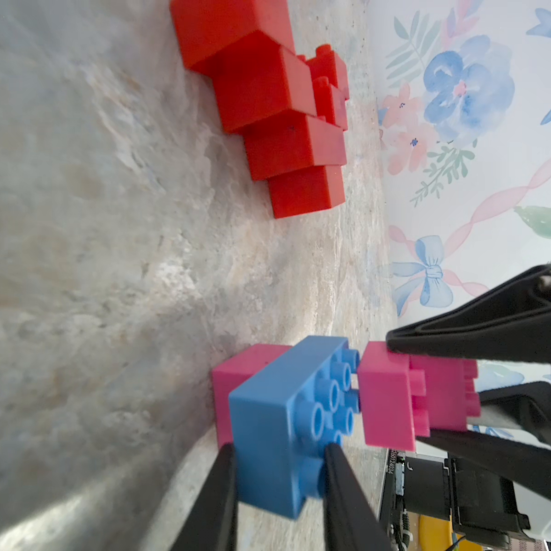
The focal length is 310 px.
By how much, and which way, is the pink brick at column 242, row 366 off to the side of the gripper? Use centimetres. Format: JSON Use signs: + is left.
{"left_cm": 1.4}
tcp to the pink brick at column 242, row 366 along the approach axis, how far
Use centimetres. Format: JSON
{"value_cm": 2.5}
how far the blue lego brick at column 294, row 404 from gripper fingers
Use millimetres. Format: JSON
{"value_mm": 24}
